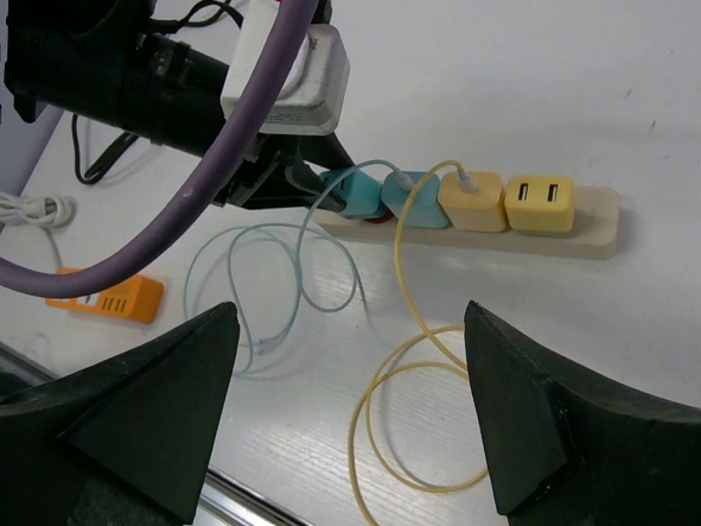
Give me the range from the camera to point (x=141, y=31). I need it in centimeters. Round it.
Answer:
That's 24 cm.
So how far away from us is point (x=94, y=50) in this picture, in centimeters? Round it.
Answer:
Around 23 cm.
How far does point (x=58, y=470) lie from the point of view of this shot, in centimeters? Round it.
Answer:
Its depth is about 7 cm.
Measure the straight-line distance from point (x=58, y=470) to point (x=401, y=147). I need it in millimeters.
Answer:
Close to 415 mm.
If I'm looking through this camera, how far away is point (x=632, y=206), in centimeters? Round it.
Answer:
The camera is 34 cm from point (x=632, y=206).
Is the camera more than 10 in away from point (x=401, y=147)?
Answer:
yes
